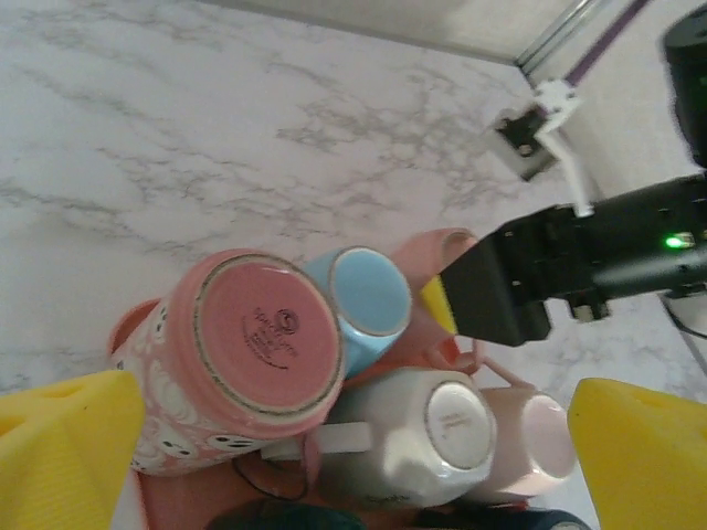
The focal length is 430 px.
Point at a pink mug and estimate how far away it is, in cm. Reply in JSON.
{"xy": [234, 358], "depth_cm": 17.1}
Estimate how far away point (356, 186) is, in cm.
43.5
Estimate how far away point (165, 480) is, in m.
0.245
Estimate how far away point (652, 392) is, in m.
0.082
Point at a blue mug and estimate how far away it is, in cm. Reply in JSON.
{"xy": [367, 289], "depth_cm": 24.7}
